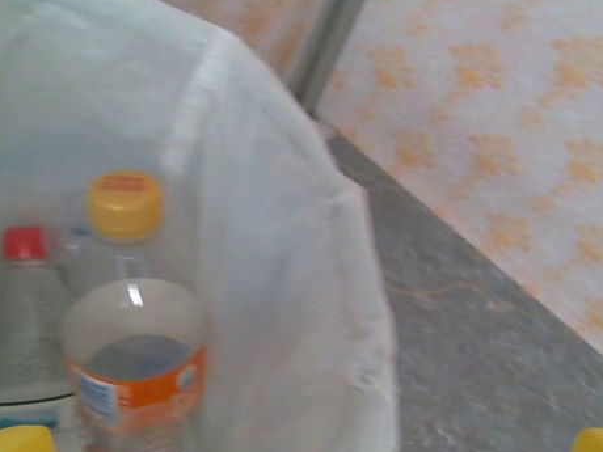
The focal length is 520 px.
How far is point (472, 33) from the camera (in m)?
0.478
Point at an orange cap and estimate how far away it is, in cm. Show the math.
Location: (123, 197)
Edges: (88, 206), (161, 206)
Span in the image = 161 - 88 = 73 px
True span ≈ 2.8 cm
Distance from the camera = focal length * true span / span in the image = 520 * 2.8 / 73 = 19.9 cm
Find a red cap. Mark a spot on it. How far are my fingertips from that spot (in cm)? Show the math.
Where the fingertips would meet: pixel (312, 451), depth ≈ 9.4 cm
Red cap: pixel (21, 240), depth ≈ 31.1 cm
Ahead = object depth - fingertip depth = 31.1 - 9.4 = 21.7 cm
Right of the fingertips ≈ -17.4 cm
Down from the fingertips ≈ -4.7 cm
Total distance = sqrt(ahead^2 + right^2 + down^2) = sqrt(21.7^2 + (-17.4)^2 + (-4.7)^2) = 28.2 cm
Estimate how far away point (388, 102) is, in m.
0.577
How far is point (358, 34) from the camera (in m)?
0.551
